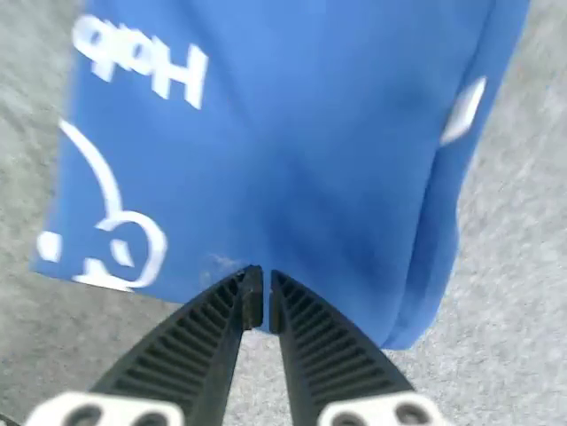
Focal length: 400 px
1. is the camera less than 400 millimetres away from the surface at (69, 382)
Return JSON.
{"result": true}
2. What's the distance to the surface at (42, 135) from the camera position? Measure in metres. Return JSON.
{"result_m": 0.211}
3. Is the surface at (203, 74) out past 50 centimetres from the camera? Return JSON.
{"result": false}
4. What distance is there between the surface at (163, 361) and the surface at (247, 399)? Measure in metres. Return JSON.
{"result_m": 0.210}
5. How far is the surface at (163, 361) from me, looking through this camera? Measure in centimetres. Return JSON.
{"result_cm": 8.8}
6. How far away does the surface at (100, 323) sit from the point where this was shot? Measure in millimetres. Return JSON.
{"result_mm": 242}
